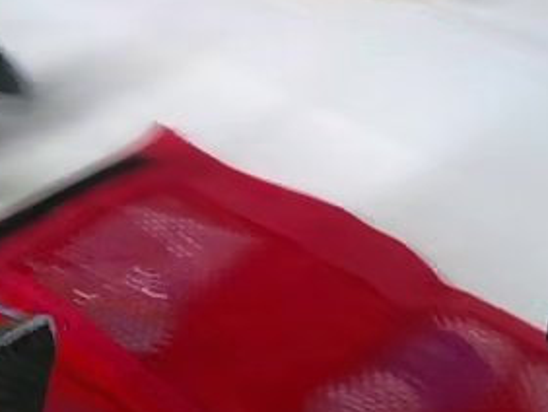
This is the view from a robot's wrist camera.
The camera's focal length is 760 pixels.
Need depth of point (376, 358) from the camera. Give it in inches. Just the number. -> 10.8
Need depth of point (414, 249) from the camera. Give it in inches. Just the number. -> 13.4
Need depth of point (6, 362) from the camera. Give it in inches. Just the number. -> 3.2
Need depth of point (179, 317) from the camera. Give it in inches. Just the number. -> 11.2
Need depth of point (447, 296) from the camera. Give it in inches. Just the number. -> 12.1
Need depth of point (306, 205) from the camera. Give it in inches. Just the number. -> 14.3
